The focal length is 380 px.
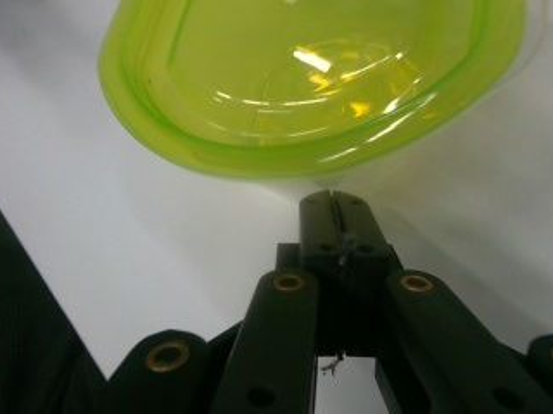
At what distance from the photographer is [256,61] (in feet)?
0.504

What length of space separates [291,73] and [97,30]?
134 millimetres

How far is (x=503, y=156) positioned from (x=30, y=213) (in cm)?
20.1

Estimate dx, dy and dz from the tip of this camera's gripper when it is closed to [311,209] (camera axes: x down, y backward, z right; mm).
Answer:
(-8, 15, -5)

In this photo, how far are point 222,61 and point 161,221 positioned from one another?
72mm

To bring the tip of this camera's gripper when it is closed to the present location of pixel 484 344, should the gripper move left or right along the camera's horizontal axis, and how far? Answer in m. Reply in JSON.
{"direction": "right", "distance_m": 0.018}

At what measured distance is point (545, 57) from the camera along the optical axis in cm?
12.7

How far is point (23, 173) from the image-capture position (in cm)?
19.1

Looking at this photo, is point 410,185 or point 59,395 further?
point 59,395

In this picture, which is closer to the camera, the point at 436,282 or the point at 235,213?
the point at 436,282

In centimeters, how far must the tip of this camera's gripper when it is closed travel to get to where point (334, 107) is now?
4.5

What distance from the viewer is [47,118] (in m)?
0.200

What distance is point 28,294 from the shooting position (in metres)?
0.231

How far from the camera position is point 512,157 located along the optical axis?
0.120m

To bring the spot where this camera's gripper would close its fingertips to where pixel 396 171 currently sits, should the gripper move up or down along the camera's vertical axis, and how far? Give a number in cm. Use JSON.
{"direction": "up", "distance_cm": 2.1}

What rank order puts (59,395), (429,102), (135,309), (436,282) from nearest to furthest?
(436,282), (429,102), (135,309), (59,395)

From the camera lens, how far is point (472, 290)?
11.1 cm

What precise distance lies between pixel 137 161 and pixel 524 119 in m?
0.154

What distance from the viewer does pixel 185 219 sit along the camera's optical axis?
0.152 m

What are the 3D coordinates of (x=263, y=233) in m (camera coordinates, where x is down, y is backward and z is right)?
(0.010, -0.139, -0.005)

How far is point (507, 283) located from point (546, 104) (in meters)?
0.063

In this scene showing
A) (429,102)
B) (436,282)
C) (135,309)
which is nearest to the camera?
(436,282)

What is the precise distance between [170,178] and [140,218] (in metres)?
0.021

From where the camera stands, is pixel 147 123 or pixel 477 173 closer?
pixel 477 173

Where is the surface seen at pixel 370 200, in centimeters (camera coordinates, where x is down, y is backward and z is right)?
(-0.2, -12.2, 3.1)

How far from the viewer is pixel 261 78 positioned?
0.487ft

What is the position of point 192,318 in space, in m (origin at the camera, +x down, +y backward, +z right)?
(0.040, -0.137, -0.030)
